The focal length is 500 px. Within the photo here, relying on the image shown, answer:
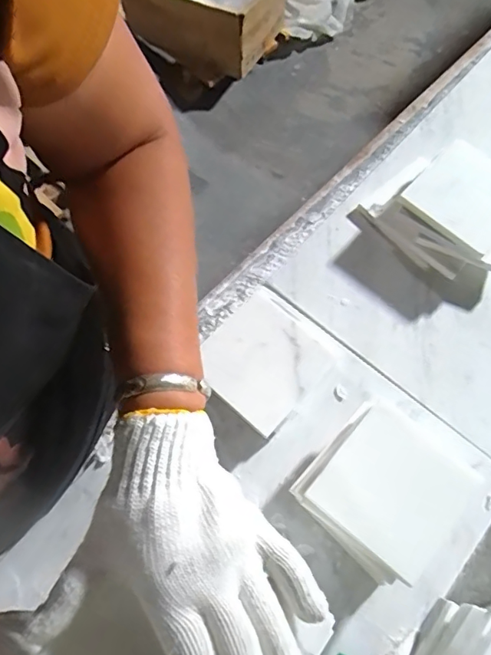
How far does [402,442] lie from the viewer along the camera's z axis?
0.386 metres

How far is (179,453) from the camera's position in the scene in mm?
286

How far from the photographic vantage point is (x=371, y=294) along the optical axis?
52.4cm

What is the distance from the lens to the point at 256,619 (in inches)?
10.41

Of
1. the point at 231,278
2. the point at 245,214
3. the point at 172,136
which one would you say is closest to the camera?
the point at 172,136

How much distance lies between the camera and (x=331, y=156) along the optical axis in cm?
161.0

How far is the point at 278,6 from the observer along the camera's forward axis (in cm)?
150.6

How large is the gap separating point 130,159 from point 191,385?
150mm

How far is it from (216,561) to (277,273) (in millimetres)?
333

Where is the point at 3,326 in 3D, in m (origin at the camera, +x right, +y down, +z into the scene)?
(-0.104, 0.000, 0.222)

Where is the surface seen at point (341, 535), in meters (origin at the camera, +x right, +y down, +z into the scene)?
(0.075, 0.162, 0.376)

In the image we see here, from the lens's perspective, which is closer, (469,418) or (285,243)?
(469,418)

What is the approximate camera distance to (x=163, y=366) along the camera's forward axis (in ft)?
1.007

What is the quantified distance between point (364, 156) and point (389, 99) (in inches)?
48.84

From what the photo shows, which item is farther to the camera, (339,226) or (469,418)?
(339,226)

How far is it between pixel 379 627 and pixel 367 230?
0.388 metres

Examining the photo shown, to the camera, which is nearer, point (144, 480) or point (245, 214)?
point (144, 480)

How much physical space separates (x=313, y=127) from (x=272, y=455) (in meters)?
1.435

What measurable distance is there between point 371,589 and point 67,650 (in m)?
0.248

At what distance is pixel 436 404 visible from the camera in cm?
47.3

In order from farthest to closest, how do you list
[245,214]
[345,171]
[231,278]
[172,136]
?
1. [245,214]
2. [345,171]
3. [231,278]
4. [172,136]

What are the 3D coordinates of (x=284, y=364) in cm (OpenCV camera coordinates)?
(3.6, 3.6, 46.2)

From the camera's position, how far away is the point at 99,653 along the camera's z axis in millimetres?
277
